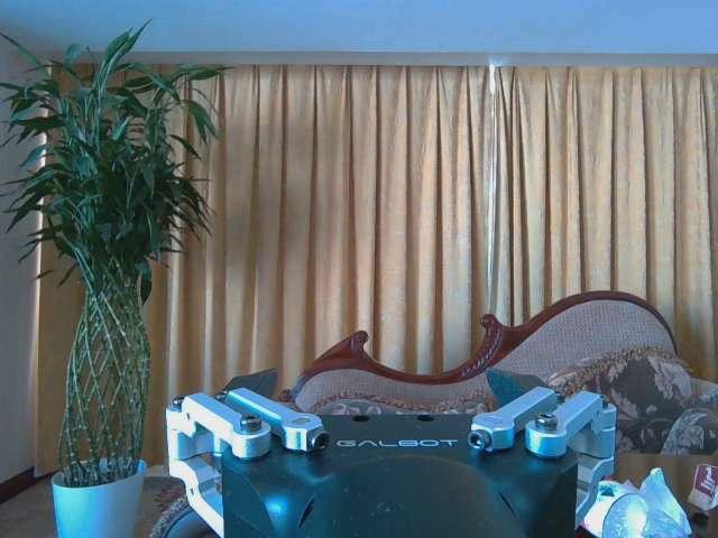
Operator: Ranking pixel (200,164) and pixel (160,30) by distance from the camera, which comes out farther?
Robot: pixel (200,164)
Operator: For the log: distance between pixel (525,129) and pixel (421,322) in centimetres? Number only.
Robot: 124
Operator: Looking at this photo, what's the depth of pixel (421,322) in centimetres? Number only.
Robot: 243
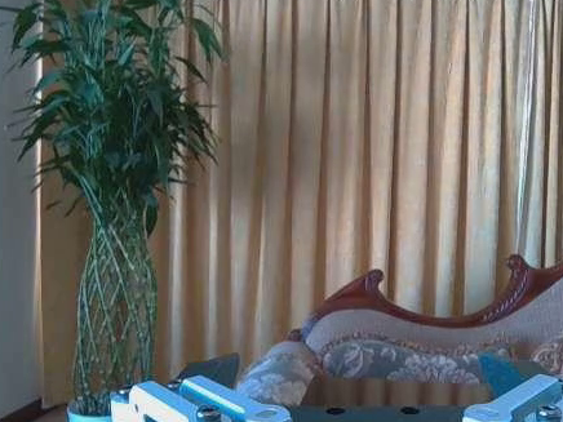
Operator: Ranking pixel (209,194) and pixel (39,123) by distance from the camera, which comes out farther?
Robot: pixel (209,194)
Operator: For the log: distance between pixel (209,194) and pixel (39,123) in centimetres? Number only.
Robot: 94
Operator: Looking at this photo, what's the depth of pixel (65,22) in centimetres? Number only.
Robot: 197
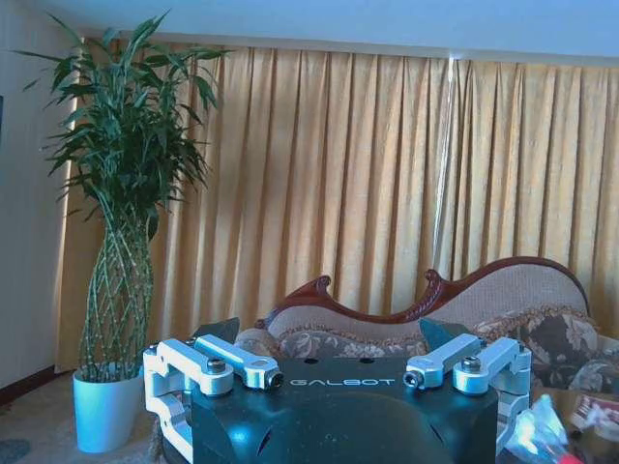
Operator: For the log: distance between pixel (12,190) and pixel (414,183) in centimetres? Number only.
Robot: 240
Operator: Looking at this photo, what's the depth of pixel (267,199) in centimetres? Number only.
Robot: 255
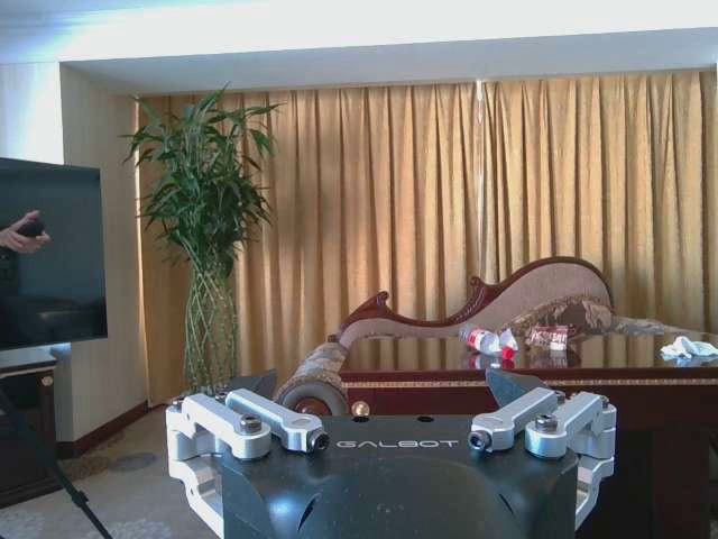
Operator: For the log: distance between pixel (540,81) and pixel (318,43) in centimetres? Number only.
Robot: 170
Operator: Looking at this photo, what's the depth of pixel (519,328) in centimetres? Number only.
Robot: 237
